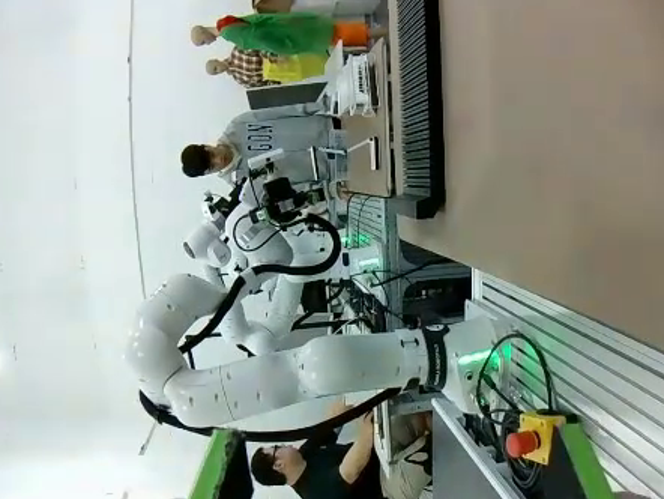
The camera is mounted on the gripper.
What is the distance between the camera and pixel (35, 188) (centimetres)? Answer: Looks like 487.3 centimetres.
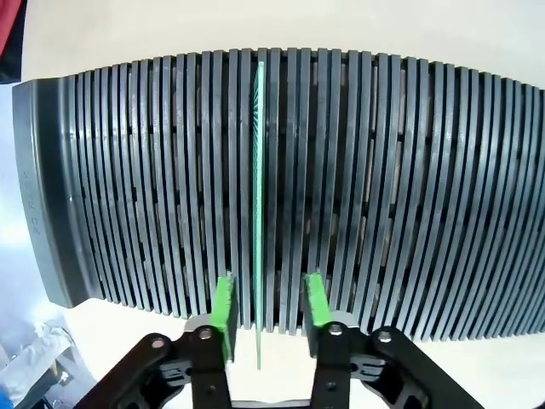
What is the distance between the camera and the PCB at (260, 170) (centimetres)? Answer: Looks like 16.5 centimetres.
